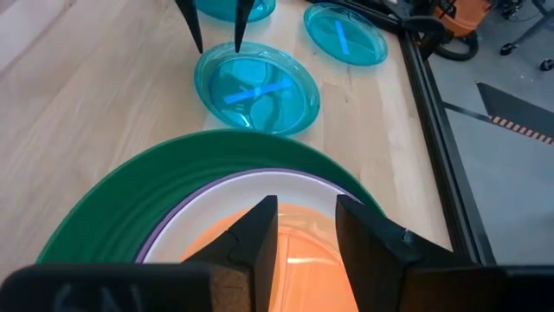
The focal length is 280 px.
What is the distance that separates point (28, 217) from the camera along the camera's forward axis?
0.210 metres

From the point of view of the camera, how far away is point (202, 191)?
0.195 m

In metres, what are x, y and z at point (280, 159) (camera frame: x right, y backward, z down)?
(0.002, -0.244, 0.002)

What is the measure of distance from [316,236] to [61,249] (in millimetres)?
162

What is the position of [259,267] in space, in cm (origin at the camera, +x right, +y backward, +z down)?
(-0.4, -6.5, 2.5)

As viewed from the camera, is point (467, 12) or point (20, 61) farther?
point (467, 12)

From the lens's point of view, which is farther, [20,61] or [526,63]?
[526,63]

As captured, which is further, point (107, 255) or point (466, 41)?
point (466, 41)

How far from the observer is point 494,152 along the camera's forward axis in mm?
1931

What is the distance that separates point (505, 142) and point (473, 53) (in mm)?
1034

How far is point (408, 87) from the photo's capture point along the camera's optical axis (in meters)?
0.460

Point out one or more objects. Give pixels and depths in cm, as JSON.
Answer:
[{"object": "orange plate", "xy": [305, 253], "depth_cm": 20.6}, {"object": "white plate", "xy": [198, 217], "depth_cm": 18.8}]

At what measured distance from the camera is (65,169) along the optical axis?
23.6 cm

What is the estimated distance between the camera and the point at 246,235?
0.234 feet

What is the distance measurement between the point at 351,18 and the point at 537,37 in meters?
4.304

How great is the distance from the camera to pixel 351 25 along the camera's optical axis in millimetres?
502

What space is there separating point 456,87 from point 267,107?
2.445 metres

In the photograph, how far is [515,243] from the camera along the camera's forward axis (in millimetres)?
1547
